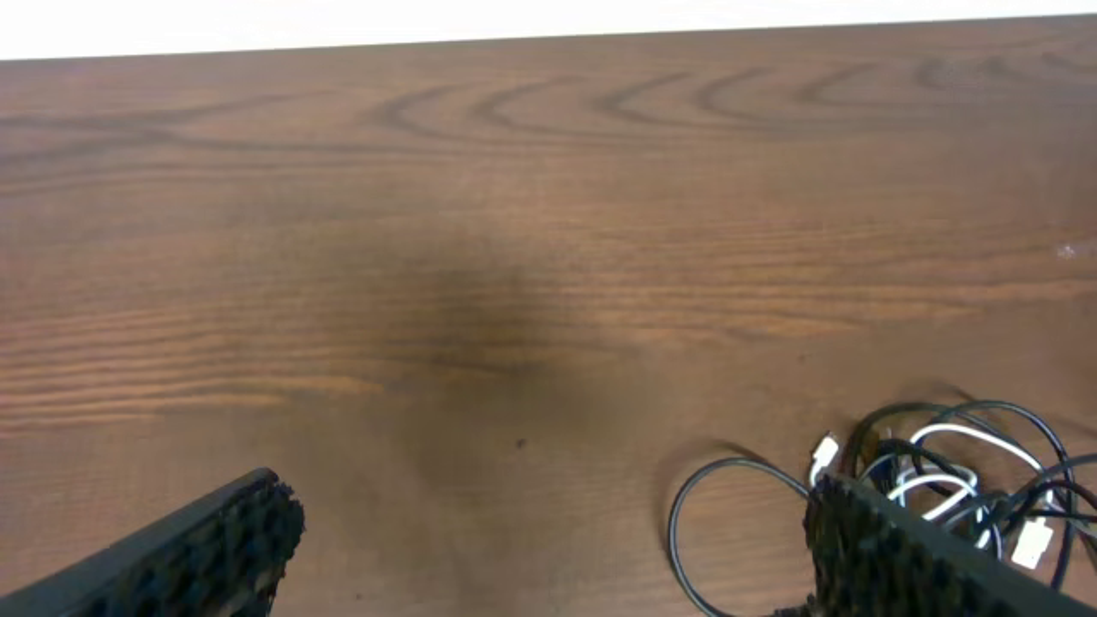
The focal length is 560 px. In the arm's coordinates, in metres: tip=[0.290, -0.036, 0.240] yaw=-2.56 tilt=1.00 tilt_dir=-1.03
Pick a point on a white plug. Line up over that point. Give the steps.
White plug: at (1034, 540)
Going straight down, the gripper lands at: (517, 602)
Gap right in the image ≈ 0.312 m
Gap up in the image ≈ 0.037 m
Image right, in the arm's axes = (cos(yaw), sin(yaw)) = (cos(-2.56), sin(-2.56)) = (-0.836, -0.549)
Image up, in the arm's axes = (-sin(yaw), cos(yaw)) = (0.549, -0.836)
Move = gap right × image right + gap up × image up = 0.312 × (-0.836, -0.549) + 0.037 × (0.549, -0.836) = (-0.241, -0.202) m
New position = tip + move = (0.290, -0.036) + (-0.241, -0.202) = (0.049, -0.238) m
Distance to move = √((-0.241)² + (-0.202)²) = 0.314 m
Already lined up (within 0.02 m)? 0.314 ≥ 0.02, so no
